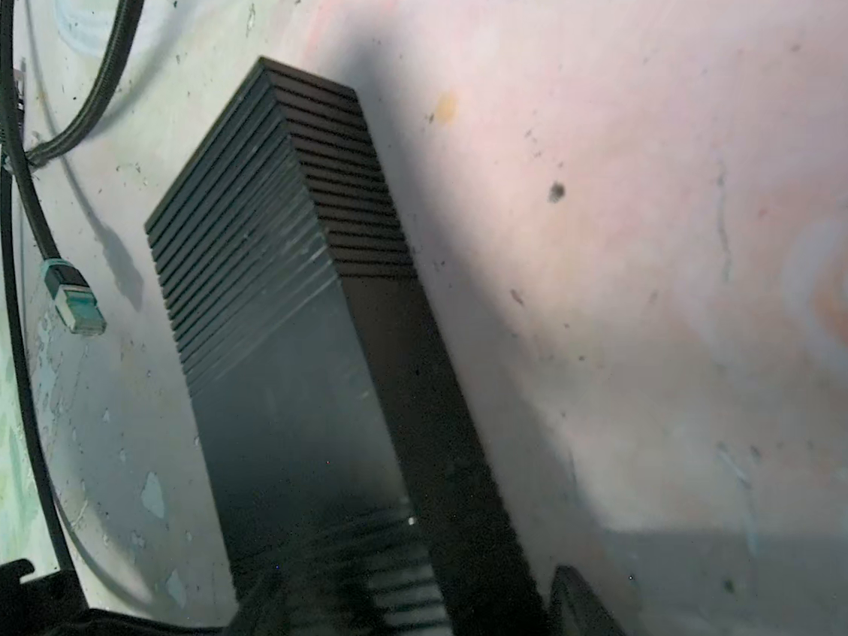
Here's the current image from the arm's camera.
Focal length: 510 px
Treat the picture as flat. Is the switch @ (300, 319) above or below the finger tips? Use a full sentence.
The switch @ (300, 319) appears above the finger tips in the picture.
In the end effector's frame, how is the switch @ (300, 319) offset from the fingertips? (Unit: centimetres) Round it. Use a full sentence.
The TCP reaches the switch @ (300, 319) after a tool-frame translation of 2 cm left, 4 cm up and 3 cm forward.
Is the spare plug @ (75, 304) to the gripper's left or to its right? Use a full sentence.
The spare plug @ (75, 304) is positioned to the gripper's left.
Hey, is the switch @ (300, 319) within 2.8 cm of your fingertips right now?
No
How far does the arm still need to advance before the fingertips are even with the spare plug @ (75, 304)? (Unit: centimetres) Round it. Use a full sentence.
Along the gripper's pointing direction, the spare plug @ (75, 304) lies ahead of the fingertips by 12 cm.
